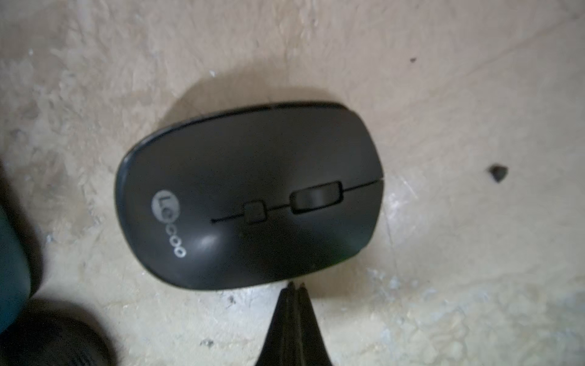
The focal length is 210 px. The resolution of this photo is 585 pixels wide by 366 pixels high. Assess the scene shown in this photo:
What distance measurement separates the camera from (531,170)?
0.077m

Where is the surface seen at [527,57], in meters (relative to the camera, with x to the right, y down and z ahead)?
(0.079, -0.039, 0.069)

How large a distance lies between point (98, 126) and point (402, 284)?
152 mm

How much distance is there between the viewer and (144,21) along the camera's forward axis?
0.079 m

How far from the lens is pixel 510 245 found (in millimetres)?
84

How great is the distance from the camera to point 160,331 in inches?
4.56

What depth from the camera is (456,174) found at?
0.080 meters

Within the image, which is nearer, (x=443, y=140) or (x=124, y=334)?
(x=443, y=140)

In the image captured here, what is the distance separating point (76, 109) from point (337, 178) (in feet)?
0.382

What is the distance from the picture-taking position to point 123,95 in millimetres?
86

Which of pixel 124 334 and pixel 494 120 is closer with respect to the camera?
pixel 494 120

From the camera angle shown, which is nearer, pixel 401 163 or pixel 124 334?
pixel 401 163

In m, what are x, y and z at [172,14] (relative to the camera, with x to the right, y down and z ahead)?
(-0.046, -0.059, 0.077)

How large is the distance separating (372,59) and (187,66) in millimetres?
71

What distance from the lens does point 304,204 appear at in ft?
0.217

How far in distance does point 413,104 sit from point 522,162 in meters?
0.045

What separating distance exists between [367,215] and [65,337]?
0.551 ft

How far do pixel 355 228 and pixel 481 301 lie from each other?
2.86 inches

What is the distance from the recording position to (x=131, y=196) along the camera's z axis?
64 mm

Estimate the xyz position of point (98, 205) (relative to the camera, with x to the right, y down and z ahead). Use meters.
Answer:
(-0.095, 0.010, 0.100)

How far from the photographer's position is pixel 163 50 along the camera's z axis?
8.0cm
